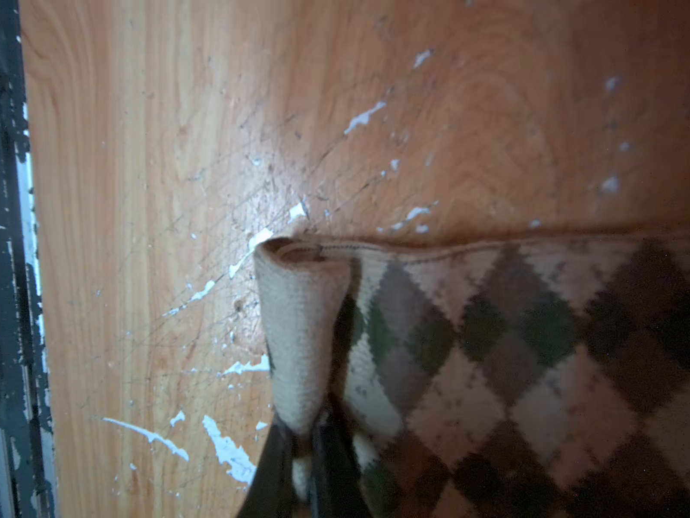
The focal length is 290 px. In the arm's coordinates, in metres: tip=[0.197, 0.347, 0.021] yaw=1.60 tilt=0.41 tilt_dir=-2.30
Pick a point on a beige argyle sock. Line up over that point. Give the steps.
Beige argyle sock: pixel (525, 358)
Where the gripper would land: (299, 417)
Gap right in the image ≈ 0.059 m
Gap up in the image ≈ 0.030 m
Image right, in the arm's axes = (cos(yaw), sin(yaw)) = (cos(1.60), sin(1.60)) = (-0.029, 1.000)
Image up, in the arm's axes = (-sin(yaw), cos(yaw)) = (-1.000, -0.029)
Move = gap right * image right + gap up * image up = 0.059 * (-0.029, 1.000) + 0.030 * (-1.000, -0.029) = (-0.032, 0.058) m
New position = tip + move = (0.197, 0.347) + (-0.032, 0.058) = (0.165, 0.405) m
Length of the move = sqrt((-0.032)^2 + 0.058^2) = 0.066 m
Lined up before the move (within 0.02 m)? 0.066 >= 0.02, so no
